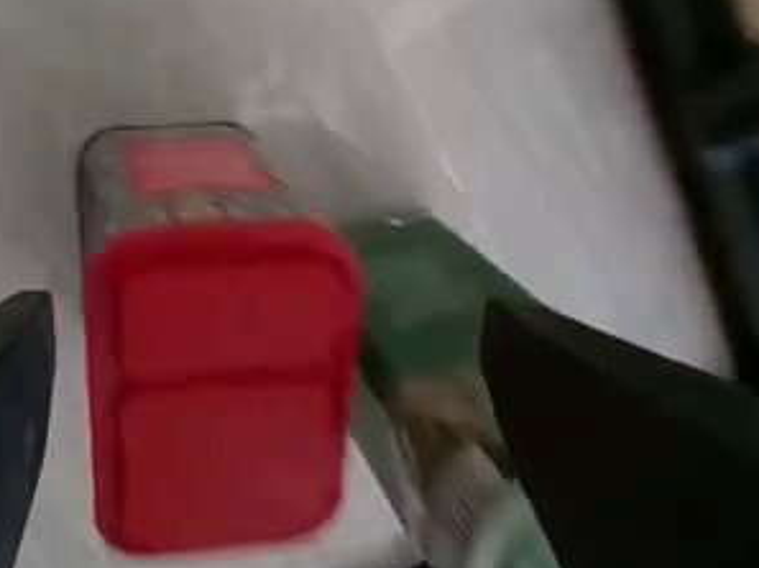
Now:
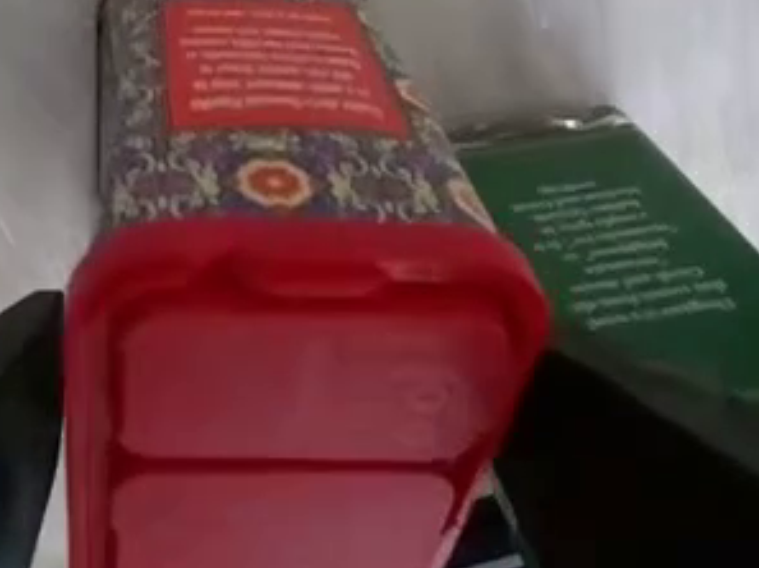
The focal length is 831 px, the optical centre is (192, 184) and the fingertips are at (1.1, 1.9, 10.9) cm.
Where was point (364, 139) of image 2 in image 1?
[250, 193]
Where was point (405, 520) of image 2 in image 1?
[303, 416]
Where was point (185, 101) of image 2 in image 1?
[145, 184]
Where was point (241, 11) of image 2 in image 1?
[176, 144]
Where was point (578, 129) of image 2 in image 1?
[401, 225]
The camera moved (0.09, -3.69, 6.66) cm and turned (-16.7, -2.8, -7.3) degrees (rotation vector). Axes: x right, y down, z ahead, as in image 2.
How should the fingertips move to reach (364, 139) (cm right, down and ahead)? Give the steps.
Match in image 1: (250, 193)
Lens distortion: small
Corrected for the turn = (250, 193) rotated by (16.7, 2.8, 7.3) degrees = (309, -45)
Disparity in y = -45 - 139 = -184 px
Pixels from centre = -45 - 184 = -229 px
Depth = (focal length * move down - pixels from centre * move ahead) / disparity = (831 * (-3.69) - (-229) * 6.66) / (-184) = (-3066.39 - (-1525.14)) / (-184) = -1541.25 / (-184) = 8.4 cm
Right of the camera = (x - centre x) * depth / focal length = (364 - 192) * 8.4 / 831 = 1.7 cm
Down from the camera = (y - centre y) * depth / focal length = (139 - 184) * 8.4 / 831 = -0.5 cm
Offset = (right, down, depth) - fingertips = (1.7, -0.5, 8.4) - (1.1, 1.9, 10.9) = (0.6, -2.4, -2.5) cm
If I closed now, would that point be between the fingertips? no
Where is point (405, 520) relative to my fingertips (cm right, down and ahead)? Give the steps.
Match in image 1: (303, 416)
Lens distortion: small
Corrected for the turn = (303, 416) rotated by (16.7, 2.8, 7.3) degrees = (325, 184)
Disparity in y = 184 - 520 = -336 px
Pixels from centre = 184 - 184 = 0 px
Depth = (focal length * move down - pixels from centre * move ahead) / disparity = (831 * (-3.69) - 0 * 6.66) / (-336) = (-3066.39 - 0) / (-336) = -3066.39 / (-336) = 9.1 cm
Right of the camera = (x - centre x) * depth / focal length = (405 - 192) * 9.1 / 831 = 2.3 cm
Down from the camera = (y - centre y) * depth / focal length = (520 - 184) * 9.1 / 831 = 3.7 cm
Offset = (right, down, depth) - fingertips = (2.3, 3.7, 9.1) - (1.1, 1.9, 10.9) = (1.2, 1.8, -1.8) cm
If I closed now, would that point be between the fingertips? maybe
